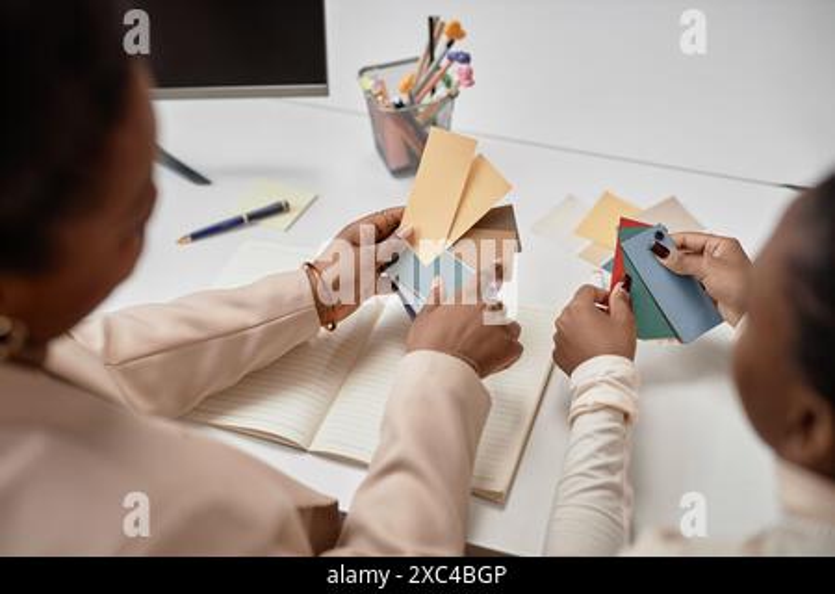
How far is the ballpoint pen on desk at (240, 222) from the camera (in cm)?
106.8
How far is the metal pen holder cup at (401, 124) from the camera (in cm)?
110.9
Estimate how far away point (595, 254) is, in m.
0.989
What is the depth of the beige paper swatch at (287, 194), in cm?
110.7
